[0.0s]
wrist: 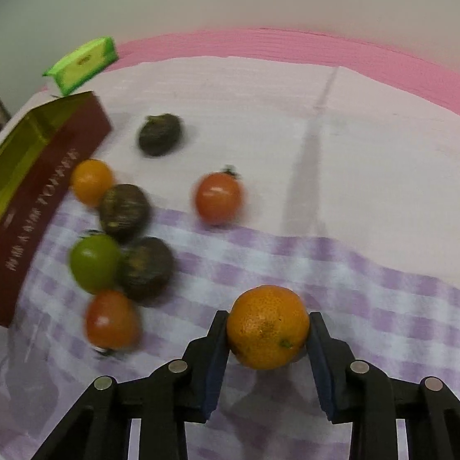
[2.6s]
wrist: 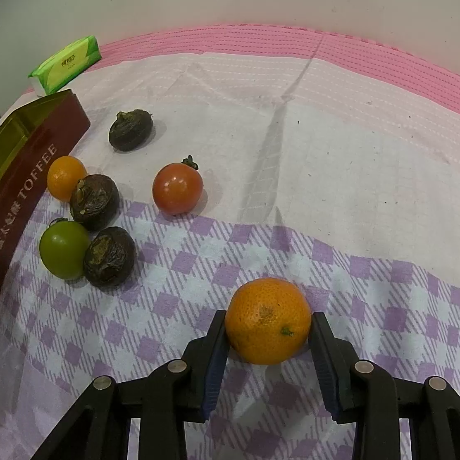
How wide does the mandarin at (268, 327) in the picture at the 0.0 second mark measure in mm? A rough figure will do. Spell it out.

thirty-five millimetres

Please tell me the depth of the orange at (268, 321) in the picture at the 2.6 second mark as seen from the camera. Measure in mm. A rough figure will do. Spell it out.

ninety-seven millimetres

